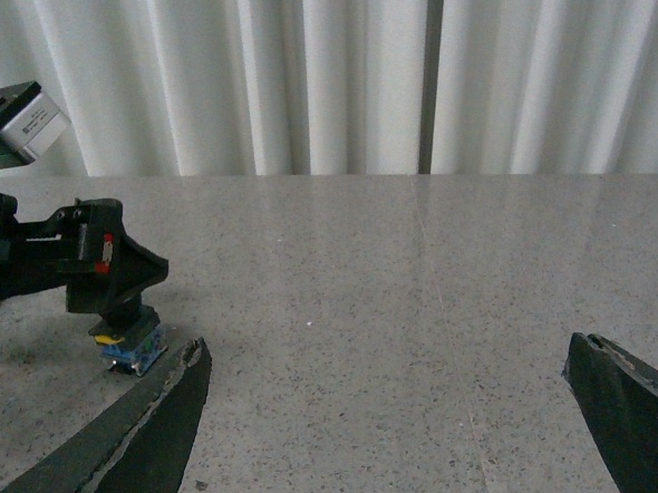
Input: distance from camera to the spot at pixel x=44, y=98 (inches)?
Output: Approximately 9.7 inches.
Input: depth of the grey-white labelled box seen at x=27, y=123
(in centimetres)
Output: Approximately 24.0 centimetres.
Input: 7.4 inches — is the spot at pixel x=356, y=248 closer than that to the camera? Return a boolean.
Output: False
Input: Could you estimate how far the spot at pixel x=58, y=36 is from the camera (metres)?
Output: Approximately 0.582 metres.
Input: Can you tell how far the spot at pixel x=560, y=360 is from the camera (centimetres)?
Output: Approximately 31.5 centimetres.
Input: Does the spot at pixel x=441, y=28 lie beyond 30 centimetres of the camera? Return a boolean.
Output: True
